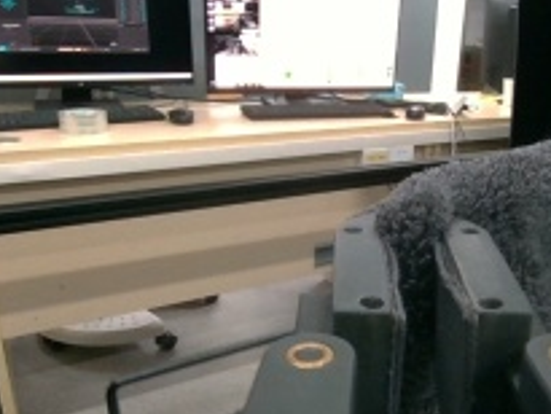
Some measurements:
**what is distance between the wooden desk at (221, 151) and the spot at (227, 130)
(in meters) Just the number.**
0.12

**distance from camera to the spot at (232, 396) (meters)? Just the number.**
1.65

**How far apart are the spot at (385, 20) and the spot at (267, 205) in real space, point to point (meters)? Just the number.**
0.74

